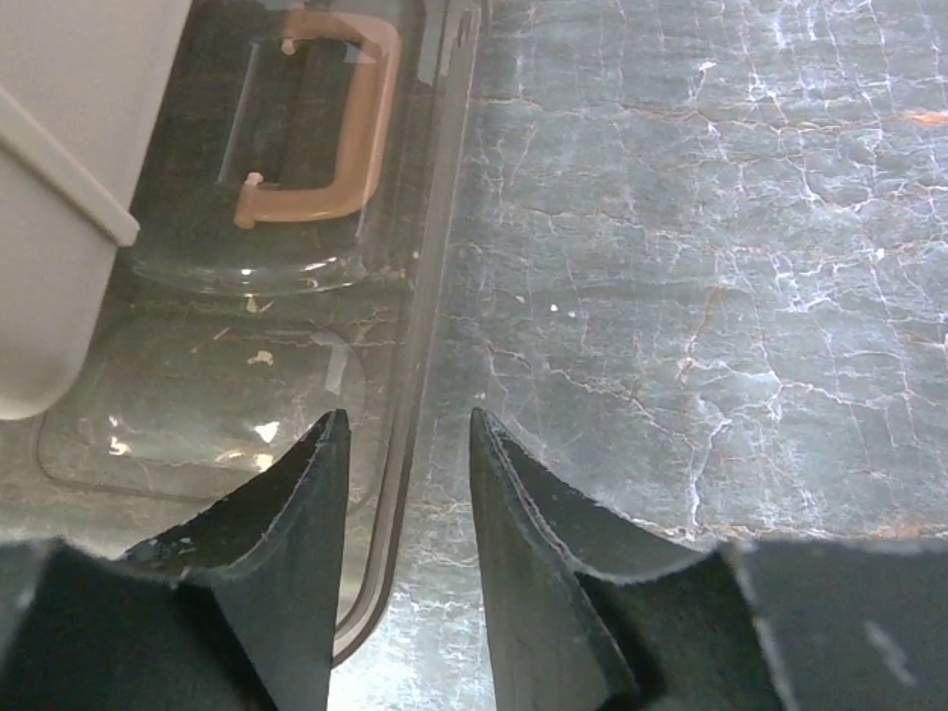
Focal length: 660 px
Q: Relative to my fingertips, how far to the side is the handle at (x=269, y=203)? [m] Leave out the unit. Use signs: + is right.
A: -0.06
Q: The handle at (x=269, y=203): still ahead of the fingertips after they advance 0.3 m in the direction they face?
A: Nope.
